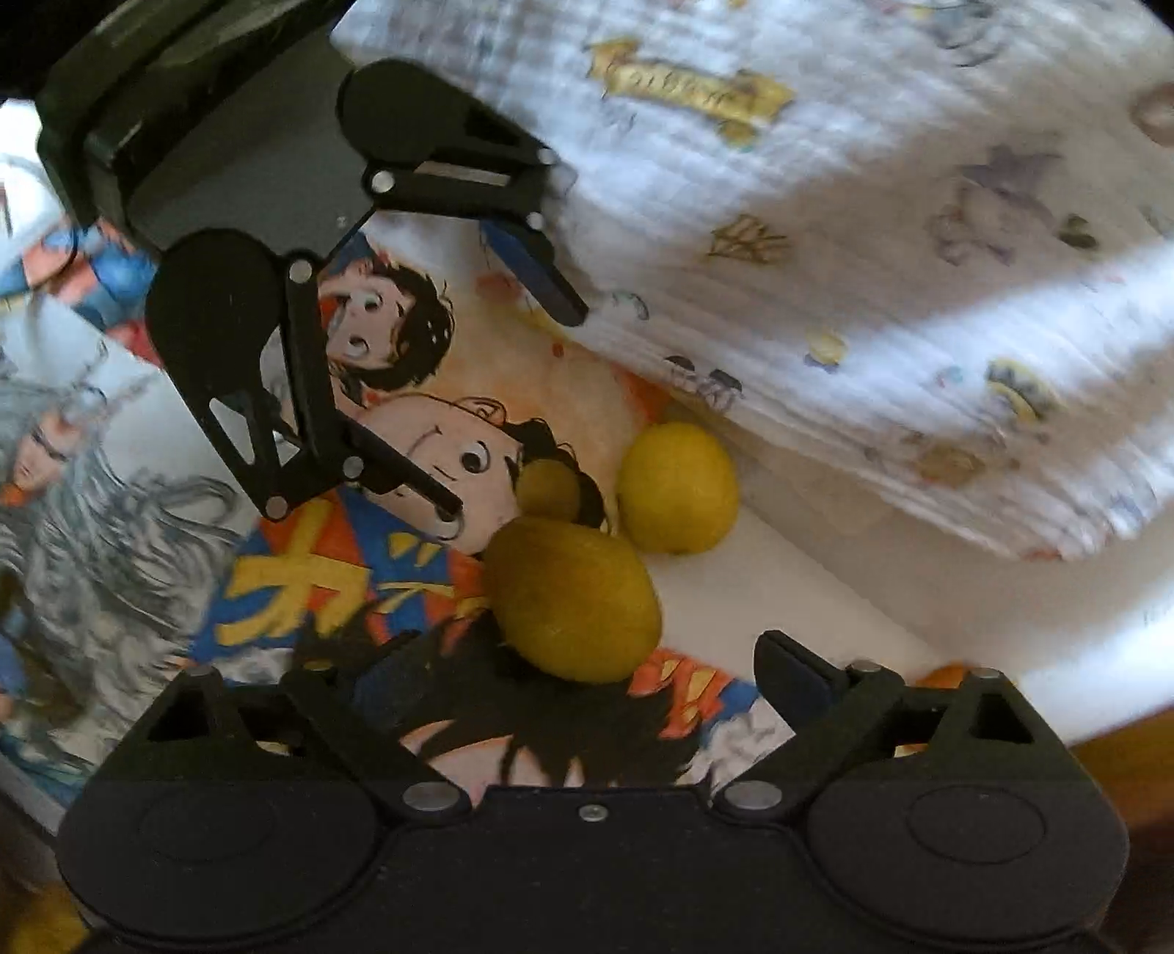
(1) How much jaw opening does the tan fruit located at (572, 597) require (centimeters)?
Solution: 6.7 cm
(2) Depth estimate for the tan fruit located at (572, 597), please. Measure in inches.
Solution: 7.1 in
